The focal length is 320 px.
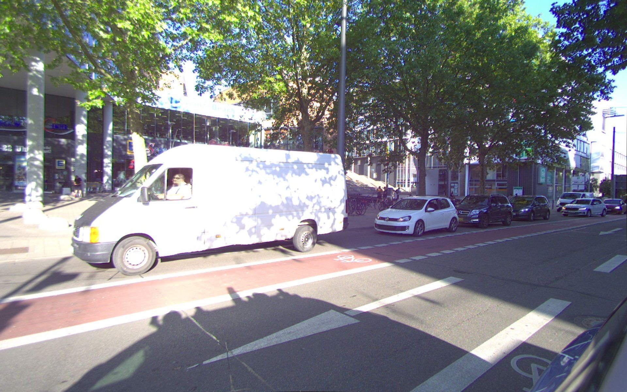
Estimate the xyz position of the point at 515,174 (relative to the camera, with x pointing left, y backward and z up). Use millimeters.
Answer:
(-34309, -53938, 2880)

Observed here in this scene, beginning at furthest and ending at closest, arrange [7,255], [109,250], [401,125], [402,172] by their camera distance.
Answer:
1. [402,172]
2. [401,125]
3. [7,255]
4. [109,250]

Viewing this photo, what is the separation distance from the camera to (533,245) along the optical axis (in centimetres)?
962

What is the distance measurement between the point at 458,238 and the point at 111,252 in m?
10.2

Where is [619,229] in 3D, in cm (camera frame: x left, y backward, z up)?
(-1393, -1455, -162)

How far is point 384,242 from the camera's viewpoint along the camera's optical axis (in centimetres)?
991

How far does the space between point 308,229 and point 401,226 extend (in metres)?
4.57

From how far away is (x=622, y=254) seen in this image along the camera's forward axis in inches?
324

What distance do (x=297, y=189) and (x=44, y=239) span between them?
22.4 ft

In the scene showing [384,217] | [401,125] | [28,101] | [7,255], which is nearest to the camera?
[7,255]

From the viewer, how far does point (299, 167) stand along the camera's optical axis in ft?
27.5

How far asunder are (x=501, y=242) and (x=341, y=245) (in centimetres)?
530

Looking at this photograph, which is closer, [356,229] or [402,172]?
[356,229]

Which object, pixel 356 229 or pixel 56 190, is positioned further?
pixel 56 190

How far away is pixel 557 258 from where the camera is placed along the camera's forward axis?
7.63m

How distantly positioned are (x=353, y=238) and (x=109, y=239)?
7090 mm

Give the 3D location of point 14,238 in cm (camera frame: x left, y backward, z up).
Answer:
(773, -850, -116)

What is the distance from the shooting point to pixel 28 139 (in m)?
19.7

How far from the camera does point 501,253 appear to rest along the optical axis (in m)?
8.31

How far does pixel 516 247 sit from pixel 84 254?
10.5 m

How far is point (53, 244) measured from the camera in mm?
8179

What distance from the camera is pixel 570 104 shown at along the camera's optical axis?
27.0 m

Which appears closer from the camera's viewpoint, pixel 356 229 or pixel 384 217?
pixel 384 217
